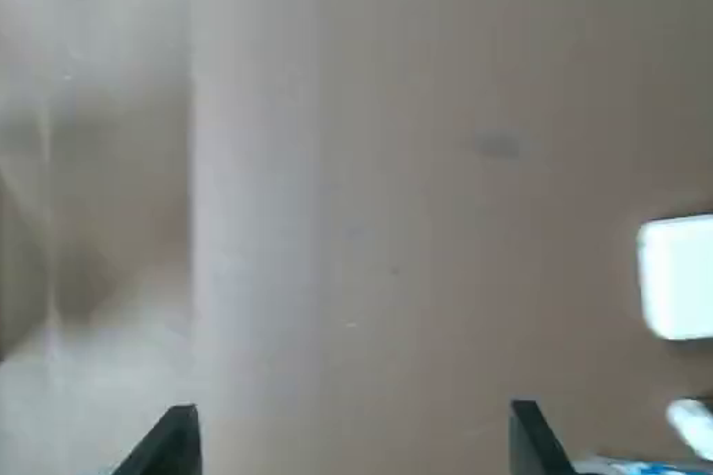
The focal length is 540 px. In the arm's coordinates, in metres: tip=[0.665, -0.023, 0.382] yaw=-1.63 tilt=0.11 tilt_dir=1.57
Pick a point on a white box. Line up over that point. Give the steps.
White box: at (692, 276)
Going straight down, the gripper lands at: (423, 229)
Error right in the picture ≈ 0.238 m
Error up in the picture ≈ -0.036 m
Picture right, in the arm's axes = (cos(yaw), sin(yaw)) = (cos(-1.63), sin(-1.63)) = (-0.059, -0.998)
Picture up, in the arm's axes = (-sin(yaw), cos(yaw)) = (0.998, -0.059)
Move = error right × picture right + error up × picture up = 0.238 × (-0.059, -0.998) + (-0.036) × (0.998, -0.059) = (-0.050, -0.235) m
Target = tip + move = (0.665, -0.023) + (-0.050, -0.235) = (0.615, -0.258) m
Distance to move = √((-0.050)² + (-0.235)²) = 0.240 m
Lined up already (within 0.02 m)? 0.240 ≥ 0.02, so no
